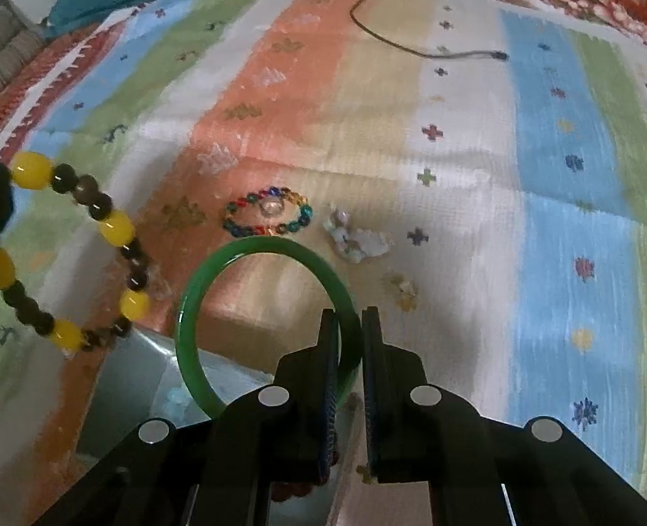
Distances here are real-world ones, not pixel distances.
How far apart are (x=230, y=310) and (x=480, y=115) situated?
11.44 inches

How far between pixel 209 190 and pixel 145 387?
0.567ft

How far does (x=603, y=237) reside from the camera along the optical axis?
25.8 cm

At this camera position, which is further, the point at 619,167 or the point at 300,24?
the point at 300,24

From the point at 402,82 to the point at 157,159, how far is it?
0.262 m

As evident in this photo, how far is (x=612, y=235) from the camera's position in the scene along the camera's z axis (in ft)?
0.846

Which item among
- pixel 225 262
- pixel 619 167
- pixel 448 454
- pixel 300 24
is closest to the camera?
pixel 448 454

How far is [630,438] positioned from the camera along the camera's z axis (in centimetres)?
18.4

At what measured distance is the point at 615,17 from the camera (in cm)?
44.7

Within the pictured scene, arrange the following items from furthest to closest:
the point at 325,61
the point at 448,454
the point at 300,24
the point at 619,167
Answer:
the point at 300,24 > the point at 325,61 > the point at 619,167 > the point at 448,454

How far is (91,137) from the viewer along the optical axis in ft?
1.221

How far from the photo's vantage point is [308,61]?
1.311 ft

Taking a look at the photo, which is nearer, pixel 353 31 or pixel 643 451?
pixel 643 451

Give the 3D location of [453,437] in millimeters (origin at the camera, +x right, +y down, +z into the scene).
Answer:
(24, 33, 65)

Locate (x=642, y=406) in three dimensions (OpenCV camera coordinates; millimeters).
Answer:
(225, 111, 193)

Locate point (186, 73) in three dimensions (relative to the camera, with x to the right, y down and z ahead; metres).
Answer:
(-0.171, -0.225, 0.408)

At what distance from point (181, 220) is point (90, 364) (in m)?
0.138

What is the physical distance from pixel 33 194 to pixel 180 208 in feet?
0.699

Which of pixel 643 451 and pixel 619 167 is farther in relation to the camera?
pixel 619 167

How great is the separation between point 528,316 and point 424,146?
17.1 centimetres

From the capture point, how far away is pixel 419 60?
38.8cm

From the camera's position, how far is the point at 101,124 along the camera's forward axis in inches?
15.00

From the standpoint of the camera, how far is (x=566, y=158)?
30.1 cm
